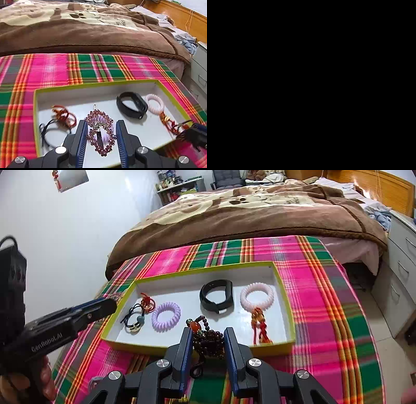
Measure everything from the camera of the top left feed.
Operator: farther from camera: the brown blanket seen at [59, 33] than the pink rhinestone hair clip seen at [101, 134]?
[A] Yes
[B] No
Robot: A
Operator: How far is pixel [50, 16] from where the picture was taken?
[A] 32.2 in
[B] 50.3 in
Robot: A
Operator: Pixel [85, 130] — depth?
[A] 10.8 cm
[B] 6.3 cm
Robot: A
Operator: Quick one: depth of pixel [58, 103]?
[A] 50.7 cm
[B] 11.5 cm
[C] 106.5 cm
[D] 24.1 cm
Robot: D
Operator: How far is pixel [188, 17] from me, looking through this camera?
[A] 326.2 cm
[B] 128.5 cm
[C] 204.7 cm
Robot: B
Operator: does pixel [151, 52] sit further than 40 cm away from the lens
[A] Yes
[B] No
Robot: A
